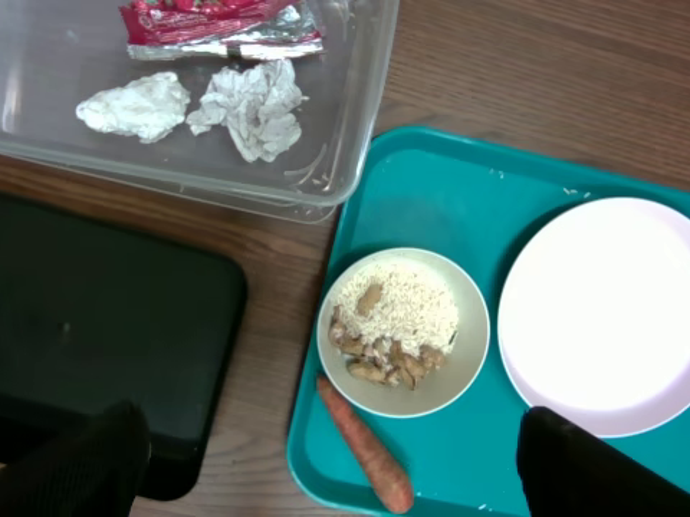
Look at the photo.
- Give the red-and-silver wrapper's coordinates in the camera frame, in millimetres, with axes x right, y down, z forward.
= [-55, -152, 307]
